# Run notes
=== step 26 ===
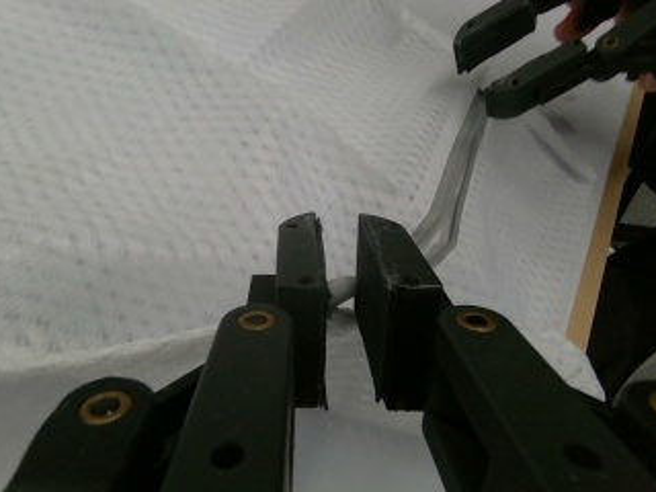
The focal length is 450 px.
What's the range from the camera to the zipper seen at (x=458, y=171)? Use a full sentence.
From where the picture was taken, the zipper seen at (x=458, y=171) is about 21.9 centimetres away.
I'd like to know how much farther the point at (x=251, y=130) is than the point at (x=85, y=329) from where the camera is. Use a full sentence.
The distance from the camera to the point at (x=251, y=130) exceeds that to the point at (x=85, y=329) by 4.5 centimetres.
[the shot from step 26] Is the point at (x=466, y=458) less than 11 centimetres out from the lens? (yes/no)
Yes
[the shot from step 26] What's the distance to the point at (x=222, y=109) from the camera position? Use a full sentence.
The distance from the camera to the point at (x=222, y=109) is 18.1 centimetres.
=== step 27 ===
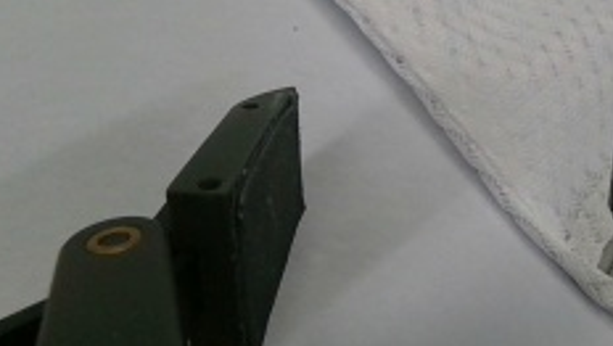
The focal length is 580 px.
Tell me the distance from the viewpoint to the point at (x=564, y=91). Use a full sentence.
The estimated depth of the point at (x=564, y=91) from the camera is 14.9 centimetres.
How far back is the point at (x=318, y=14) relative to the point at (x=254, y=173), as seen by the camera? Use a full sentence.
Seen from the camera, the point at (x=318, y=14) lies further off than the point at (x=254, y=173) by about 6.8 centimetres.
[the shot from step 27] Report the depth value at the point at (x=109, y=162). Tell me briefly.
The point at (x=109, y=162) sits 13.0 centimetres from the camera.
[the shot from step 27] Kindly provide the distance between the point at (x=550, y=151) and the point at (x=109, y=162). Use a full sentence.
The straight-line distance between the point at (x=550, y=151) and the point at (x=109, y=162) is 10.6 centimetres.
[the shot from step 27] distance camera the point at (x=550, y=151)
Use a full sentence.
Seen from the camera, the point at (x=550, y=151) lies at a depth of 14.4 centimetres.
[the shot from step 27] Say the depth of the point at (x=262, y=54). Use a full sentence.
The photo places the point at (x=262, y=54) at a depth of 14.1 centimetres.
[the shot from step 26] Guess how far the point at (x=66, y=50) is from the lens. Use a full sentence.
The distance from the camera to the point at (x=66, y=50) is 16.7 centimetres.
